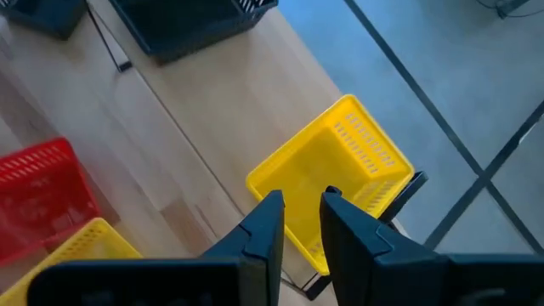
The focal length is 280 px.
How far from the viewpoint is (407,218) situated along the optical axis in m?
1.50

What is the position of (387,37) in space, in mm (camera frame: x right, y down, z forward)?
(727, -768, 1814)

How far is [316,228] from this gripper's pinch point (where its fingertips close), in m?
0.22

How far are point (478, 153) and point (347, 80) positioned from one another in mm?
1008

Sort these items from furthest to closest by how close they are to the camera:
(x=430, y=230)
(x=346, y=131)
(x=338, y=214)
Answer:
1. (x=430, y=230)
2. (x=346, y=131)
3. (x=338, y=214)

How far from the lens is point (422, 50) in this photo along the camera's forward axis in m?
1.89

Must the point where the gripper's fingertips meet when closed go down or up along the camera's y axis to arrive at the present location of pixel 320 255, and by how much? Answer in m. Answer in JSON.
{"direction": "down", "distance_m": 0.082}

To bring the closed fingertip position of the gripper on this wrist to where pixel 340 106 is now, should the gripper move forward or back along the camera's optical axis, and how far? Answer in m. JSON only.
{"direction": "forward", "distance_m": 0.199}

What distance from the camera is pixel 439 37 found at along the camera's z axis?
197.4 cm

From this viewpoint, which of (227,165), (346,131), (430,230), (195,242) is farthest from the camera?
(430,230)

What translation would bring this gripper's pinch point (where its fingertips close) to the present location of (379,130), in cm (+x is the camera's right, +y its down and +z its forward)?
(10.0, -4.4, 18.9)

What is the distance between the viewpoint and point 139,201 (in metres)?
0.40

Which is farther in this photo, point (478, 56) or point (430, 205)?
point (478, 56)

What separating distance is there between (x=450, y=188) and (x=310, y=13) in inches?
53.40

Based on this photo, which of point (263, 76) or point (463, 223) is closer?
point (263, 76)

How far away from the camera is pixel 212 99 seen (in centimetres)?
31.5

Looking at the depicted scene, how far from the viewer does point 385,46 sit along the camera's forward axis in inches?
70.46

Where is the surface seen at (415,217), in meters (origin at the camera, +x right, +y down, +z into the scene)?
(0.762, 0.349, 1.515)

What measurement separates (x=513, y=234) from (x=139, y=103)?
2.17m

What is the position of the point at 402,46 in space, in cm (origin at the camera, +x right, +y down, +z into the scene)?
(84.0, -72.2, 183.9)

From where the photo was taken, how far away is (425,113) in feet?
5.71

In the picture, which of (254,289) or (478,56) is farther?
(478,56)

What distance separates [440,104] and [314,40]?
93.2cm

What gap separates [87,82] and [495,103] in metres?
2.42

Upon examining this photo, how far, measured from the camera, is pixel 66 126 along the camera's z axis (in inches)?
15.53

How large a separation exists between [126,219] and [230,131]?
214 millimetres

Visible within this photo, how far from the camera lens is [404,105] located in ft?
5.60
